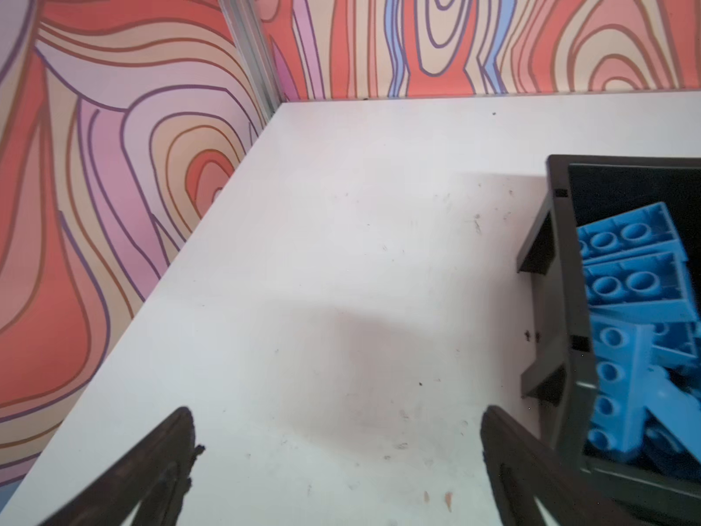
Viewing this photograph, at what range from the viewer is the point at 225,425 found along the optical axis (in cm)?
21.9

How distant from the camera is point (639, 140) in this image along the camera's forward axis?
0.30 metres

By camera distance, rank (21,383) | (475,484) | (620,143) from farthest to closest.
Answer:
(620,143), (21,383), (475,484)

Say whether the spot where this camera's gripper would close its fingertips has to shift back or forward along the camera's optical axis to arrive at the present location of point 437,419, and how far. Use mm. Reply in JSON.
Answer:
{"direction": "forward", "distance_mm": 104}

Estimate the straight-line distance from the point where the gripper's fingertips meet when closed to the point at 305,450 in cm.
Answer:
13.0

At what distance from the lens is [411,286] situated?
256mm

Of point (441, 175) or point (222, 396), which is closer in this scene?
point (222, 396)

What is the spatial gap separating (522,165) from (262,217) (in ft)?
0.93

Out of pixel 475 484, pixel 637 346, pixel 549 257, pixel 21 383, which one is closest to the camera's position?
pixel 637 346

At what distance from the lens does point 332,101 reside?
0.45 metres

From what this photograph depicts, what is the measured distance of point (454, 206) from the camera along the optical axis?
0.971 ft

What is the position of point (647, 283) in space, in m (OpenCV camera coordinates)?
(0.171, 0.011, 0.178)

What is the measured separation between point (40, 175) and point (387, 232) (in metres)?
0.32

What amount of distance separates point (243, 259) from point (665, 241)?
1.065 feet

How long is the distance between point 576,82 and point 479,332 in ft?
1.18

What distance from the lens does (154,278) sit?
361 mm

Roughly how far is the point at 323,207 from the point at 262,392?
18.5cm

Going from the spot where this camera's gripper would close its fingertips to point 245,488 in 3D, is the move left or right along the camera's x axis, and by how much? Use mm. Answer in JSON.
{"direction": "left", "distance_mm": 66}

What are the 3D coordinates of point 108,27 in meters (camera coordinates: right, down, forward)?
(-0.239, -0.216, 0.276)

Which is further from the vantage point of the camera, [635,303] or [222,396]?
[222,396]

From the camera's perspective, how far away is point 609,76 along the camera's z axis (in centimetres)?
36.9

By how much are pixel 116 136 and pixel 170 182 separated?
0.07m

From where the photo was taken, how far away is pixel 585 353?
0.442ft

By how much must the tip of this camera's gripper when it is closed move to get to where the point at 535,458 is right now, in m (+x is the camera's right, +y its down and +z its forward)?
(0.048, -0.006, -0.023)

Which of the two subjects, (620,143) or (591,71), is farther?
(591,71)

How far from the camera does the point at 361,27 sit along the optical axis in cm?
40.4

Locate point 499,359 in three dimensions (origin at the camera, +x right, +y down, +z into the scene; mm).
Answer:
(104, 63, 213)
